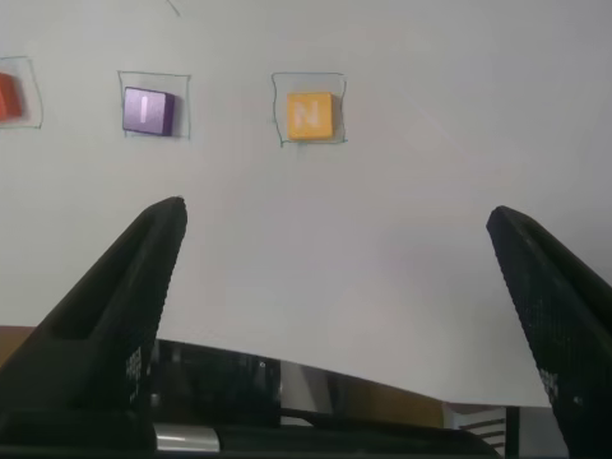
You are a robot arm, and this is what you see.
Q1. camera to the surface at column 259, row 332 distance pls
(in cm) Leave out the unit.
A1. 32.2

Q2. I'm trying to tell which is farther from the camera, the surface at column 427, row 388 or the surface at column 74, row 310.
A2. surface at column 427, row 388

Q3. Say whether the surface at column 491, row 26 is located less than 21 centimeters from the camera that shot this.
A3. no

